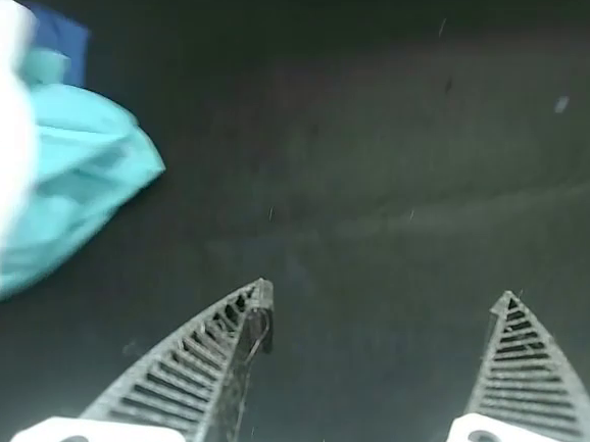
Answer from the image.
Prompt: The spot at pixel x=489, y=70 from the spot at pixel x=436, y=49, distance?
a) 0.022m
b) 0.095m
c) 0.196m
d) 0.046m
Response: d)

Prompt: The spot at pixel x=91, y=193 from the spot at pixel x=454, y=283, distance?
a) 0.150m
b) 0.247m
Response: b)

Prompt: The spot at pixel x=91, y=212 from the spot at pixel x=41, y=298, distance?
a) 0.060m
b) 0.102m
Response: a)

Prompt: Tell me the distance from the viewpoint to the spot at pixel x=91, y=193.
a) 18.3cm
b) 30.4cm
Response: b)

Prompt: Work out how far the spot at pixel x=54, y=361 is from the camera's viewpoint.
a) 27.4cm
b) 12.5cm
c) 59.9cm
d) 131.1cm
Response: a)

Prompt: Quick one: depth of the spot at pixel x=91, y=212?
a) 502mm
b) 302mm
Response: b)

